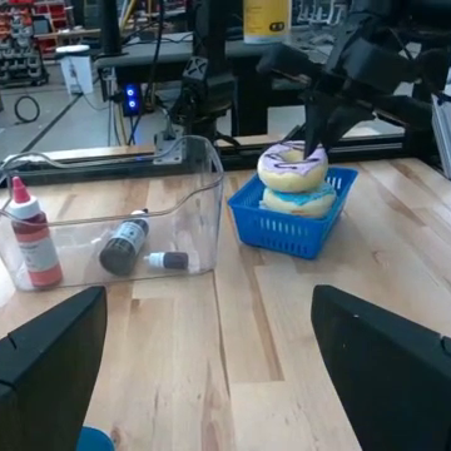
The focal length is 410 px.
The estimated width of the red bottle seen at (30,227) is 3.4 centimeters.
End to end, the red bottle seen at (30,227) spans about 11.9 centimeters.
